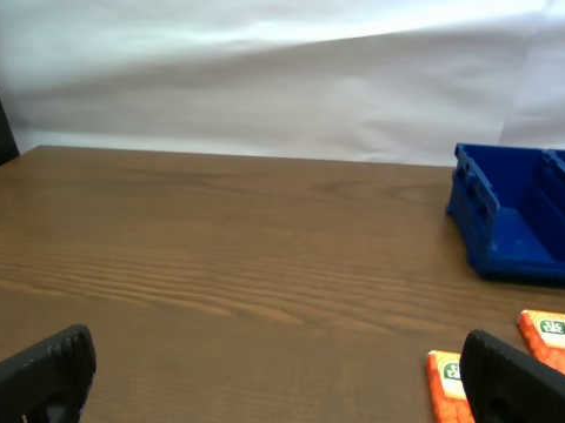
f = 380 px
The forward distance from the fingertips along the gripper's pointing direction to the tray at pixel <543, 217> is 31.3 centimeters.
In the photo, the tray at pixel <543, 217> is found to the right of the gripper.
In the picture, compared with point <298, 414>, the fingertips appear higher.
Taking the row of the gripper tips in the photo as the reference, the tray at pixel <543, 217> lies above it.
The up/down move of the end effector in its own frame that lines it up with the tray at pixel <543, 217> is 11.5 centimeters down.
